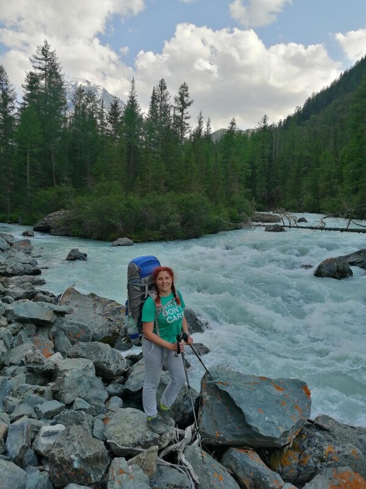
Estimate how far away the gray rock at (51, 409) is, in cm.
353.3
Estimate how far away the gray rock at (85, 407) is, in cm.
380.4
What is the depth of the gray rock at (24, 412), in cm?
333.8
